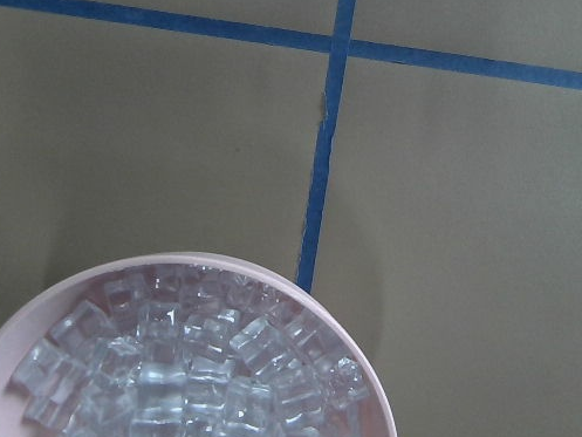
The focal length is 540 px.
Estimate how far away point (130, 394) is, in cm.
28.2
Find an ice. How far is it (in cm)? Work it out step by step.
Location: (75, 334)
Opposite edges: (68, 315), (94, 344)
Span in the image = √((94 - 68)² + (344 - 315)²) = 39 px
Physical span ≈ 2.0 cm
Depth = focal length × physical span / span in the image = 540 × 2.0 / 39 = 27.7 cm
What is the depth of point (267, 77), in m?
0.322
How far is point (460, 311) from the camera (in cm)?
33.8
